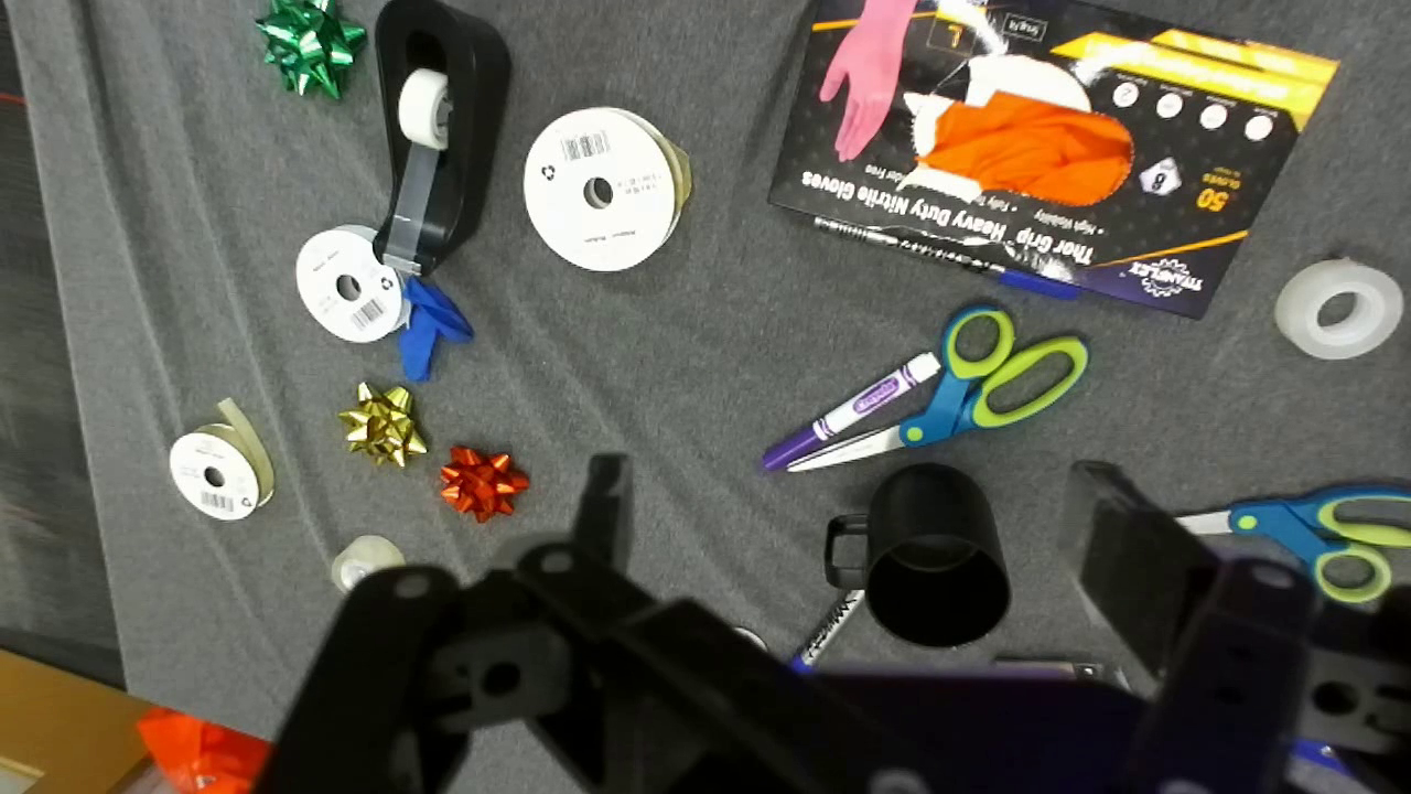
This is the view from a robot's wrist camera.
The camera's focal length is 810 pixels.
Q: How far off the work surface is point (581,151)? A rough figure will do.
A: 0.02 m
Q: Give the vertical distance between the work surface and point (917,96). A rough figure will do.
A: 0.06 m
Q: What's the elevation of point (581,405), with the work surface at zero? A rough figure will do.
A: 0.00 m
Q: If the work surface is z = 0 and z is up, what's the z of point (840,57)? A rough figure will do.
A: 0.06 m
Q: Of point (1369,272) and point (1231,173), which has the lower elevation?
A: point (1369,272)
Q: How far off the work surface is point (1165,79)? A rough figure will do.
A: 0.06 m
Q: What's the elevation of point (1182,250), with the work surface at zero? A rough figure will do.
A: 0.06 m
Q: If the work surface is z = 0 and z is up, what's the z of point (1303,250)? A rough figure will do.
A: 0.00 m
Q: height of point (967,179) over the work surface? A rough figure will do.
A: 0.06 m
